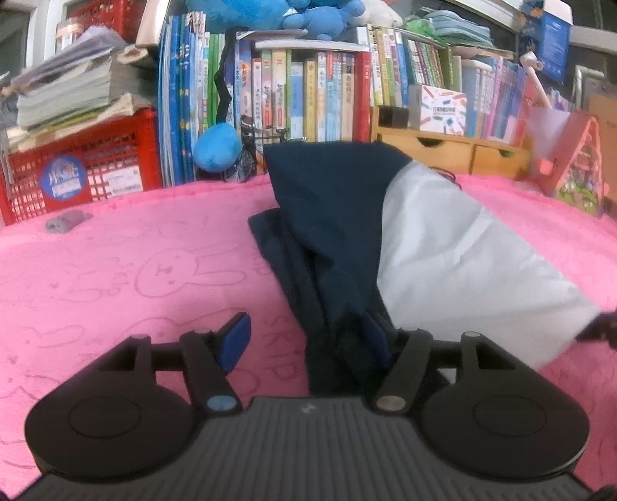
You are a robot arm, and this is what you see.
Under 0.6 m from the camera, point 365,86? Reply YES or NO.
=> YES
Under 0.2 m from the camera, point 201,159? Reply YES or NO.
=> NO
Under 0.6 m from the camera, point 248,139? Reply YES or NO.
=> YES
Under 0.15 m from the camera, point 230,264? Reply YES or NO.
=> NO
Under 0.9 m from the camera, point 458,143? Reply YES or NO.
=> YES
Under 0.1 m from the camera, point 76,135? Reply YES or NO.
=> NO
